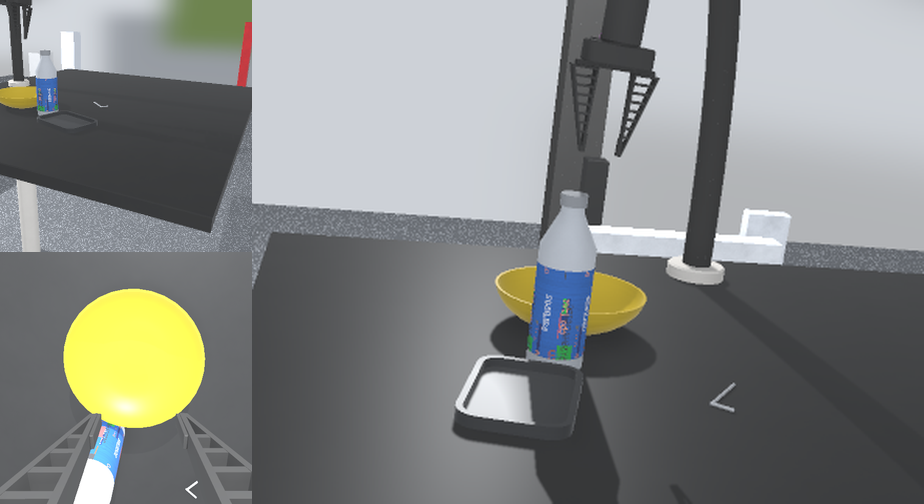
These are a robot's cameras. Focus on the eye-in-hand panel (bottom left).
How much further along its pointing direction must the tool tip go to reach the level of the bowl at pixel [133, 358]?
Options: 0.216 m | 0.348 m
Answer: 0.216 m
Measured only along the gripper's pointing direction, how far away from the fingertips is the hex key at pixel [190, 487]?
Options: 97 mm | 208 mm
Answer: 208 mm
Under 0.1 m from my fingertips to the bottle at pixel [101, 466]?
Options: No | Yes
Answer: No
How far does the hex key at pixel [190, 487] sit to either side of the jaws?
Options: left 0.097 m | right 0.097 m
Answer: right 0.097 m
